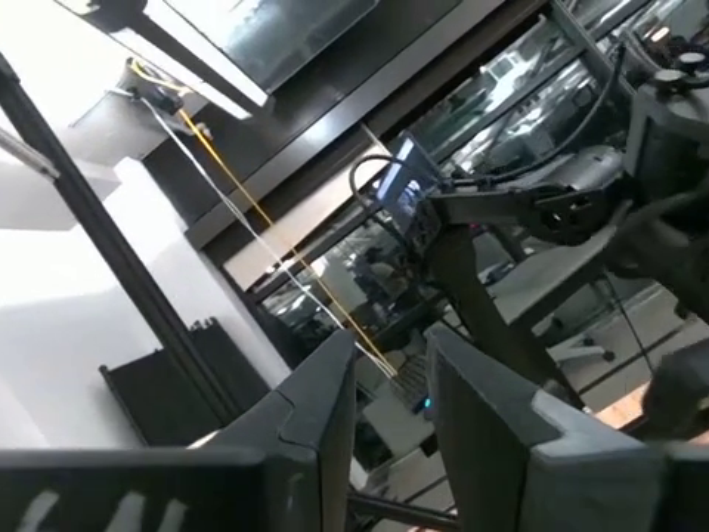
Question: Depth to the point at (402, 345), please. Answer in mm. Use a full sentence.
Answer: From the viewpoint of this photo, the point at (402, 345) is 3581mm away.

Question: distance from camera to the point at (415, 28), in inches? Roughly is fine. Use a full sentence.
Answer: The z-distance from the camera to the point at (415, 28) is 134in.

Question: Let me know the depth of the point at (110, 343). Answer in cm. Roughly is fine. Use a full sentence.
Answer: Measured from the camera, the point at (110, 343) is 337cm away.

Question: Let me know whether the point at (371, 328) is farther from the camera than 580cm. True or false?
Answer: False

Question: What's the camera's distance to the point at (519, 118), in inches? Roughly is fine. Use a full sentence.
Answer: Along the camera's viewing axis, the point at (519, 118) is 139in out.

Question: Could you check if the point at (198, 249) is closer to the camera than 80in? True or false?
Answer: False

